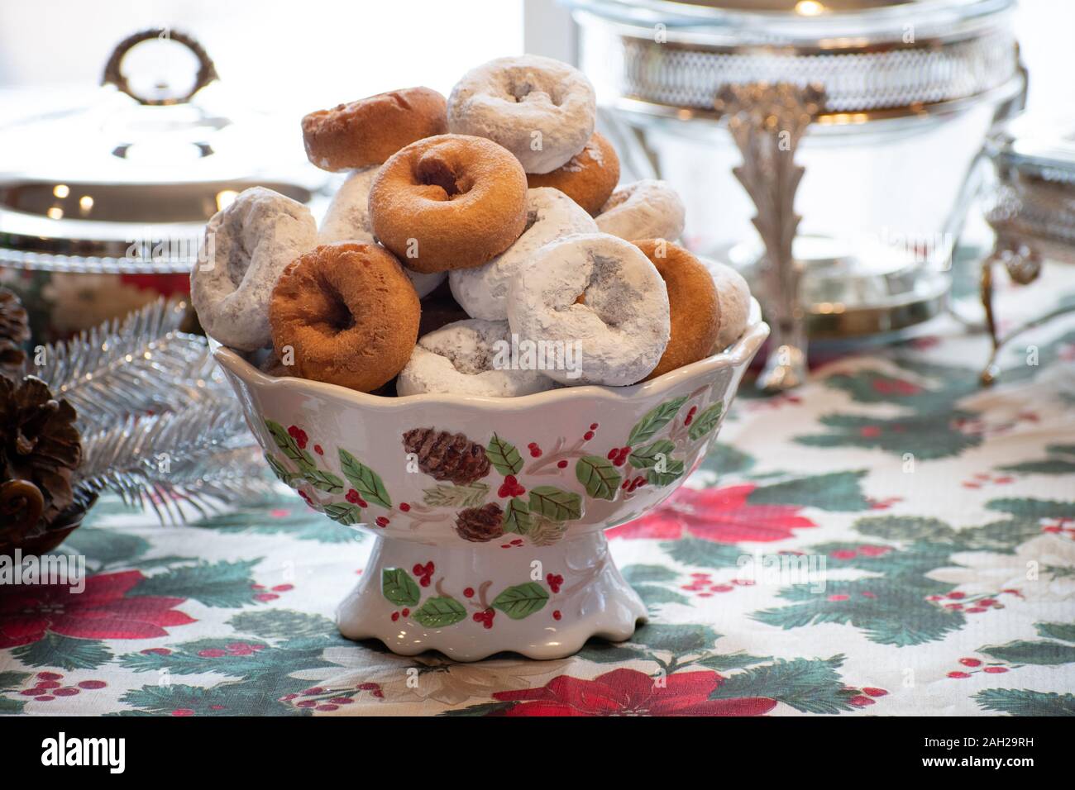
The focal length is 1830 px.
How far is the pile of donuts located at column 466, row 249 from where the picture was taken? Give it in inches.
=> Approx. 30.2 in.
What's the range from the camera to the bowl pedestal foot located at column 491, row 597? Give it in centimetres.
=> Approx. 83.9 cm.
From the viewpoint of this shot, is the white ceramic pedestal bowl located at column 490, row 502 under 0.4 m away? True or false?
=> False.
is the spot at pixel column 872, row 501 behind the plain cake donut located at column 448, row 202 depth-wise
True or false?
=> True.
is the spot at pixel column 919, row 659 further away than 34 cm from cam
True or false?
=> True.
